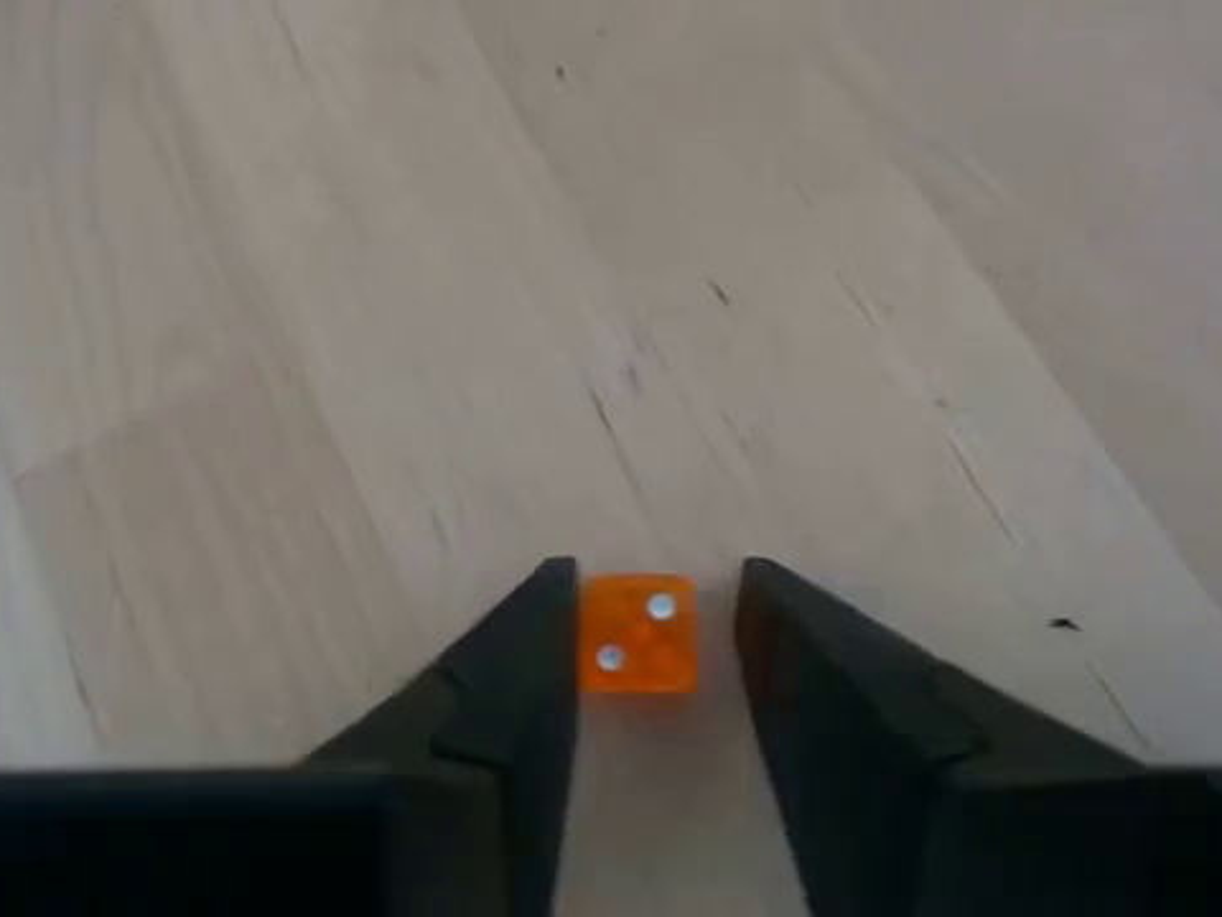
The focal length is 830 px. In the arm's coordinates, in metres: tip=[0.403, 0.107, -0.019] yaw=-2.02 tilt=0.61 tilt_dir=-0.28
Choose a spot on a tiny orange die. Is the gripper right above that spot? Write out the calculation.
Tiny orange die: pixel (637, 635)
Where the gripper would land: (670, 595)
Offset right in the image ≈ -0.004 m
Offset up in the image ≈ -0.006 m
Image right, in the arm's axes = (cos(yaw), sin(yaw)) = (cos(-2.02), sin(-2.02)) = (-0.434, -0.901)
Image up, in the arm's axes = (-sin(yaw), cos(yaw)) = (0.901, -0.434)
Move = offset right · image right + offset up · image up = -0.004 · (-0.434, -0.901) + (-0.006) · (0.901, -0.434) = (-0.004, 0.006) m
Goal = tip + move = (0.403, 0.107) + (-0.004, 0.006) = (0.399, 0.113) m
Distance to move = √((-0.004)² + 0.006²) = 0.007 m
Lined up (within 0.02 m)? 0.007 < 0.02, so yes
